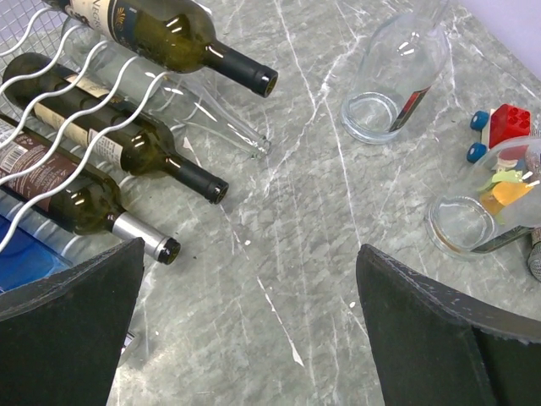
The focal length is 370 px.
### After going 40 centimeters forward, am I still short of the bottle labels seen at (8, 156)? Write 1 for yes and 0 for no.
0

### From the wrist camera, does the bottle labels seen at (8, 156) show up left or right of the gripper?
Left

